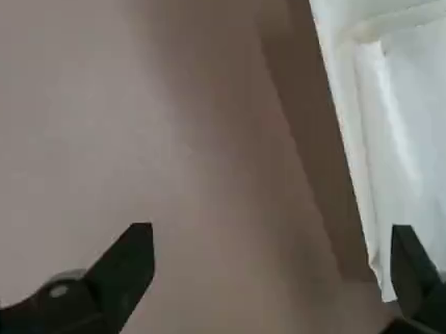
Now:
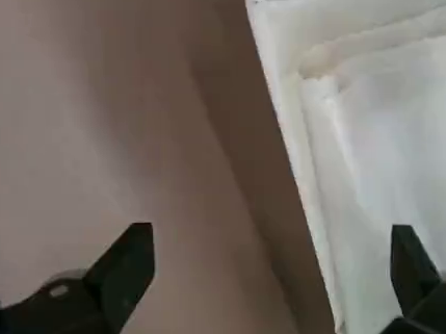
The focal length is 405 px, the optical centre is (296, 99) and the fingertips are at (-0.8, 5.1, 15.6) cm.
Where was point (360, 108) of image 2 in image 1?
[399, 70]
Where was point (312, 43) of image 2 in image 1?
[359, 19]
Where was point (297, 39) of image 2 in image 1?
[347, 16]
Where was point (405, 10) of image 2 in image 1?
out of view
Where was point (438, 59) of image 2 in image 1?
out of view
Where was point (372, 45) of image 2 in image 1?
[406, 22]
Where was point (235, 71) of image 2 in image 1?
[296, 42]
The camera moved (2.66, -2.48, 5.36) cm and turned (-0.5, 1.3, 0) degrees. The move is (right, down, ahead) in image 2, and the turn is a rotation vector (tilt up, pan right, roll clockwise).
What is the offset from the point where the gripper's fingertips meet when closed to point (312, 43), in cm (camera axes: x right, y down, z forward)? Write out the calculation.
Match in image 1: (359, 19)
Lens distortion: small
Without the rotation = (359, 19) rotated by (0.5, -1.3, 0) degrees = (350, 16)
Disparity in x = 350 - 312 = 38 px
Pixels from centre = 350 - 296 = 54 px
Depth = (focal length * move right - pixels from centre * move ahead) / disparity = (405 * 2.66 - 54 * 5.36) / 38 = (1077.3 - 289.44) / 38 = 787.86 / 38 = 20.7 cm
Right of the camera = (x - centre x) * depth / focal length = (312 - 296) * 20.7 / 405 = 0.8 cm
Down from the camera = (y - centre y) * depth / focal length = (43 - 99) * 20.7 / 405 = -2.9 cm
From the fingertips = (right, down, depth) - fingertips = (0.8, -2.9, 20.7) - (-0.8, 5.1, 15.6) = (1.6, -8.0, 5.1) cm
Would closing now pinch that exact spot? no
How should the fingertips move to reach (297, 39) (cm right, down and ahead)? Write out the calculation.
Match in image 1: (347, 16)
Lens distortion: small
Without the rotation = (347, 16) rotated by (0.5, -1.3, 0) degrees = (338, 13)
Disparity in x = 338 - 297 = 41 px
Pixels from centre = 338 - 296 = 42 px
Depth = (focal length * move right - pixels from centre * move ahead) / disparity = (405 * 2.66 - 42 * 5.36) / 41 = (1077.3 - 225.12) / 41 = 852.18 / 41 = 20.8 cm
Right of the camera = (x - centre x) * depth / focal length = (297 - 296) * 20.8 / 405 = 0.1 cm
Down from the camera = (y - centre y) * depth / focal length = (39 - 99) * 20.8 / 405 = -3.1 cm
From the fingertips = (right, down, depth) - fingertips = (0.1, -3.1, 20.8) - (-0.8, 5.1, 15.6) = (0.9, -8.2, 5.2) cm
Would closing now pinch that exact spot? no
